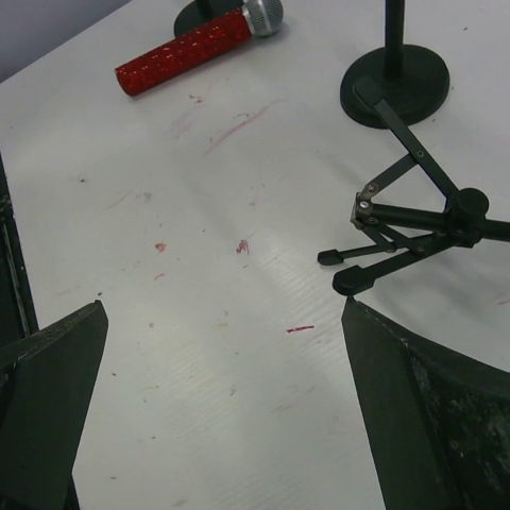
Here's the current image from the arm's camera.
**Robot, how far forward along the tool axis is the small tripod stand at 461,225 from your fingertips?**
The small tripod stand at 461,225: 11.1 centimetres.

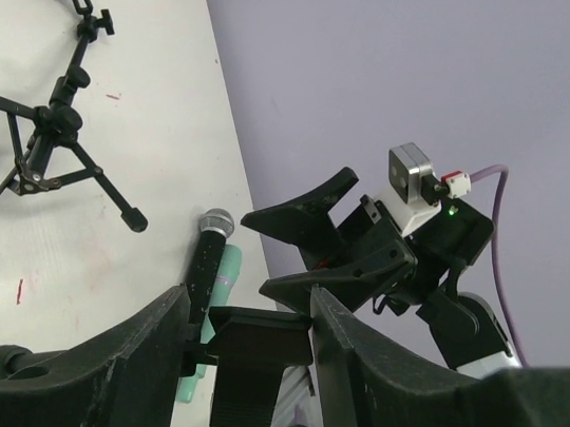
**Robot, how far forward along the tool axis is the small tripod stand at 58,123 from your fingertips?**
The small tripod stand at 58,123: 22.2 centimetres.

